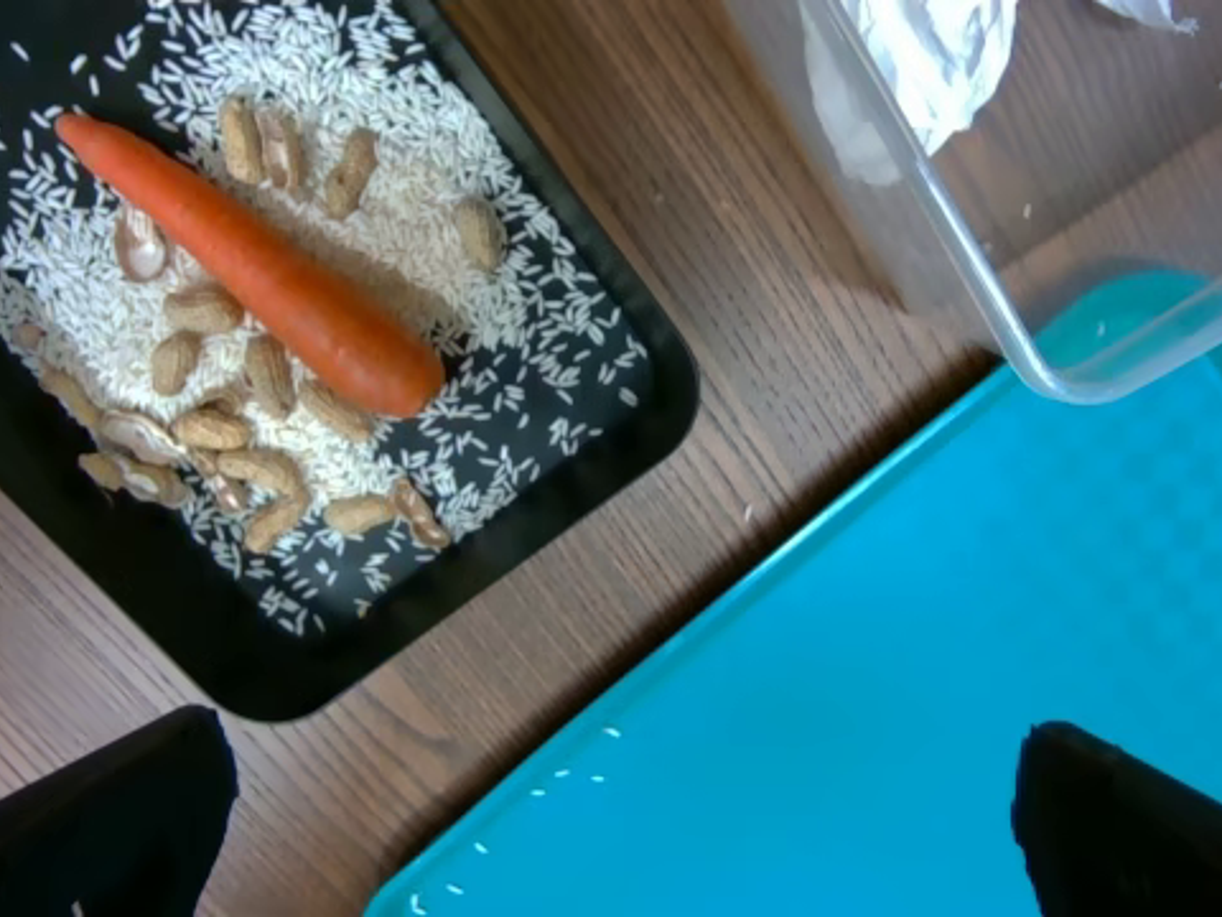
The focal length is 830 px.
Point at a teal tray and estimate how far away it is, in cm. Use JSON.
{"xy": [1129, 569], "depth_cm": 31.0}
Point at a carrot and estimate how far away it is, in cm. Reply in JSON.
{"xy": [322, 314], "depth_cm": 24.6}
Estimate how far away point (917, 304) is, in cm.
28.2
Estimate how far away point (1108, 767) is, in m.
0.080
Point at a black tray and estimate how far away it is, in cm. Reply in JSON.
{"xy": [271, 673], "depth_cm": 28.4}
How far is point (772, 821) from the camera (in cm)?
32.8
